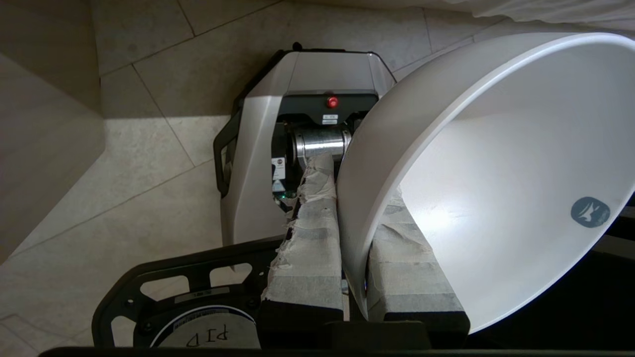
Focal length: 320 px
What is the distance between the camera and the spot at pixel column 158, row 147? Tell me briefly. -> About 939 millimetres from the camera.
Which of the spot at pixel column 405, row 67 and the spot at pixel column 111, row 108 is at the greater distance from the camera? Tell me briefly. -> Farther: the spot at pixel column 405, row 67
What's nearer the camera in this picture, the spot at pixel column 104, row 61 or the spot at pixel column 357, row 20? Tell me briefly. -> The spot at pixel column 104, row 61, by the look of it.
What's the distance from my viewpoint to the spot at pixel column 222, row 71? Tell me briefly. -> Close to 929 millimetres.
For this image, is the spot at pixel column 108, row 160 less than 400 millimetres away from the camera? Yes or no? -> No.
